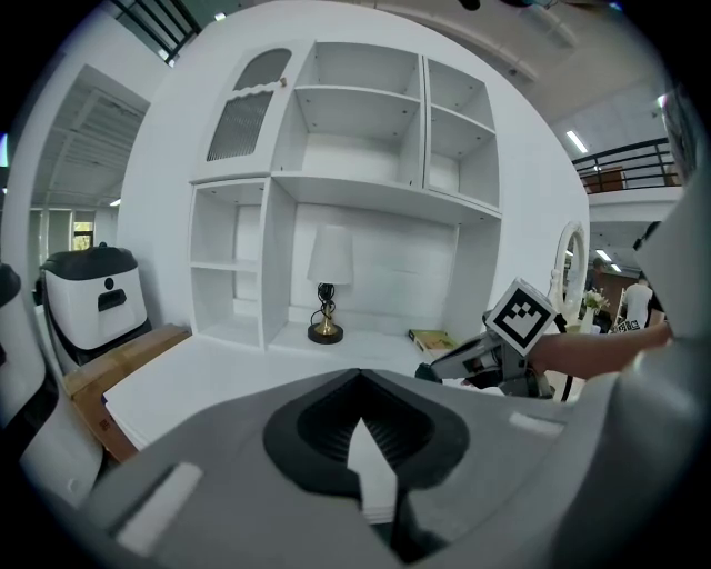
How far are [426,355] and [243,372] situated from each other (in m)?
0.56

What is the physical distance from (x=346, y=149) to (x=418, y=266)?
0.57m

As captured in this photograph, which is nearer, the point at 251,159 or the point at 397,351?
the point at 251,159

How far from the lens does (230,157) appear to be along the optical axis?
33.2 centimetres

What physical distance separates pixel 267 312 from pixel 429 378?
45.5cm

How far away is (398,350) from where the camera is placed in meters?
0.57

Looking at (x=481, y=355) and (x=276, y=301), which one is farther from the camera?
(x=276, y=301)

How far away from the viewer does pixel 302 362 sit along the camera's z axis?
44.3 cm

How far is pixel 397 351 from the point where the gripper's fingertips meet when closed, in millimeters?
509

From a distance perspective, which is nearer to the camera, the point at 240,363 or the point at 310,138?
the point at 240,363

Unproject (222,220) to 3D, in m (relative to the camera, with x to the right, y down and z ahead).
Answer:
(-0.512, -0.252, 0.511)

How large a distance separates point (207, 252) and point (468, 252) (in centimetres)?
95.9

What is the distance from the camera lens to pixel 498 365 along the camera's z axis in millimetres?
172

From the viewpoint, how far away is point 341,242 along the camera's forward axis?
48.9 cm

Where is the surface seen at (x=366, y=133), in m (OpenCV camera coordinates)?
(0.033, -0.614, 0.532)

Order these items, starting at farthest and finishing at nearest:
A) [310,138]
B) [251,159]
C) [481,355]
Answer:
[310,138]
[251,159]
[481,355]

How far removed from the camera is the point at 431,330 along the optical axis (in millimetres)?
706

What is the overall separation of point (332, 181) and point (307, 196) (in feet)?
0.57

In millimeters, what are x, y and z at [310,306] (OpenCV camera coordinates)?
(-199, 82, 691)

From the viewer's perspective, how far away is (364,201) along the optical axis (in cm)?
54.0

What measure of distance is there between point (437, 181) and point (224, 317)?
1062 mm

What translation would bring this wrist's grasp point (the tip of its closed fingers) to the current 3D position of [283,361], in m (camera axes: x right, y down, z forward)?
(-0.218, 0.160, 0.321)

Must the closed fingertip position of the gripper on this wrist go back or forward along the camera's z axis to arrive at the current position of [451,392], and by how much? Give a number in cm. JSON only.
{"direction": "back", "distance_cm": 4.6}

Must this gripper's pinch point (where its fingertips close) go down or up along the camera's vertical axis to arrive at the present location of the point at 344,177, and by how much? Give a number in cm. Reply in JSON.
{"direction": "up", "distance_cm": 32.9}

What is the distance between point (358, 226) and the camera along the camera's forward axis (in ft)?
2.10

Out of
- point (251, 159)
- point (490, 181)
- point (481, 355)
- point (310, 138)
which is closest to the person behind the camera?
point (481, 355)

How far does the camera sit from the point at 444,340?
61.9cm
